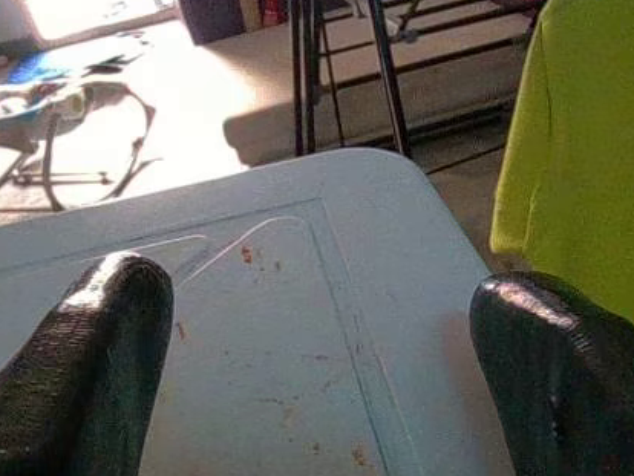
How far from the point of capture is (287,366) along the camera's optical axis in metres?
0.12

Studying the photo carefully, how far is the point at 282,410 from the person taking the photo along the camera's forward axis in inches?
4.43

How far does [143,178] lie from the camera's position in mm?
1643

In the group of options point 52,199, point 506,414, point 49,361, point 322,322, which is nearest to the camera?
point 49,361

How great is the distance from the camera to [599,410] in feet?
0.22

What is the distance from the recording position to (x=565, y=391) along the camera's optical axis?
7.3cm

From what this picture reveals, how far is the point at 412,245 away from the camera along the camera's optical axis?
14.3cm

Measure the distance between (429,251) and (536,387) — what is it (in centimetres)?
6.3

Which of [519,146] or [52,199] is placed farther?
[52,199]

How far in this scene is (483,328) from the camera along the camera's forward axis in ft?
0.32

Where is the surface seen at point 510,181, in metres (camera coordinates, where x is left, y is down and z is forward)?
(-0.151, -0.044, 0.495)

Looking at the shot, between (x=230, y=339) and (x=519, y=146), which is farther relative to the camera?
(x=519, y=146)

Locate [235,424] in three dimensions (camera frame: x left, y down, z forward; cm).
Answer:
(1.5, 3.4, 11.2)

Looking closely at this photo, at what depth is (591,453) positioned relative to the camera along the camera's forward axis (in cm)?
6.8

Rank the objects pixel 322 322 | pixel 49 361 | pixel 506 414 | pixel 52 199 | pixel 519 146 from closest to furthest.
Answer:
1. pixel 49 361
2. pixel 506 414
3. pixel 322 322
4. pixel 519 146
5. pixel 52 199

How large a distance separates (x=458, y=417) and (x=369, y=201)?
0.236 ft

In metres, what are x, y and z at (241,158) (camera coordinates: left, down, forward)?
(0.181, -0.188, 1.468)

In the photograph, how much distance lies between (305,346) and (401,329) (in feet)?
0.06

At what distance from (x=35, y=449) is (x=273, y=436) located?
5.8 centimetres

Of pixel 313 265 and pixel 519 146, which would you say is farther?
pixel 519 146

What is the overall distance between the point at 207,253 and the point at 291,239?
0.071 feet

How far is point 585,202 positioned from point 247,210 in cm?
36.5

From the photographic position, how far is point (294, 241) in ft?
0.50
